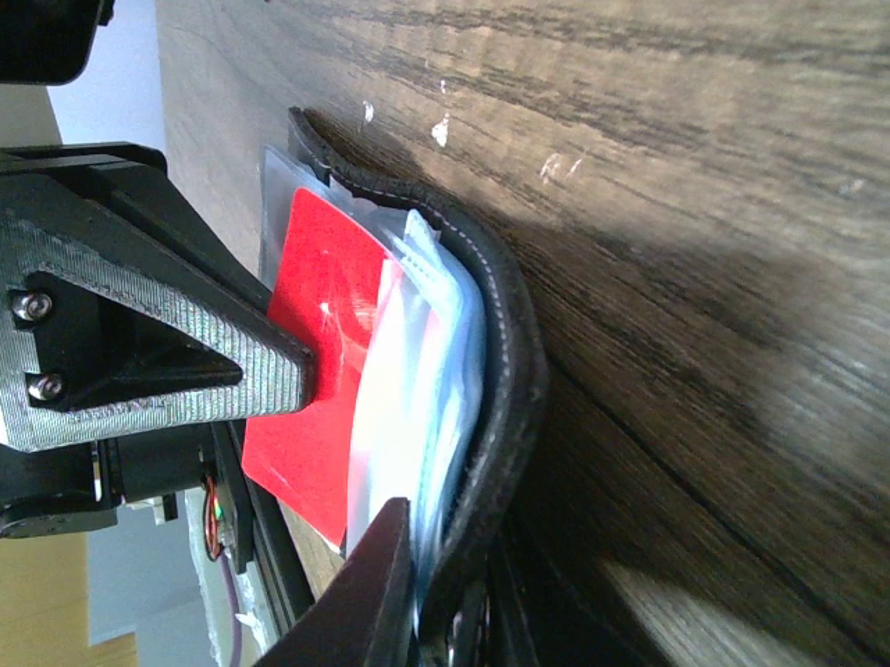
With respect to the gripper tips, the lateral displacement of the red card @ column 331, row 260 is 25mm to the left.
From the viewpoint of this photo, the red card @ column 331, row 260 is 112mm away.
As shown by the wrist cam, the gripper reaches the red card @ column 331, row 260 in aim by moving up.
